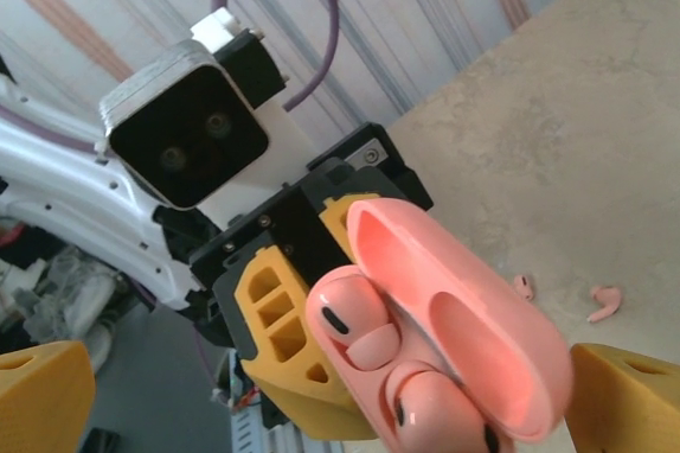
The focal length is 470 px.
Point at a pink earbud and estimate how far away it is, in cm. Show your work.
Location: (438, 423)
Edges: (395, 417), (481, 416)
Apparent size = √((481 - 395)² + (417 - 416)²) = 86 px
True size ≈ 1.6 cm
Distance from the camera = focal length · true size / apparent size = 470 · 1.6 / 86 = 8.7 cm
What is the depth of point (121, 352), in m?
0.797
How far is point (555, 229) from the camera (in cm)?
43.3
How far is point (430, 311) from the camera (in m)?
0.089
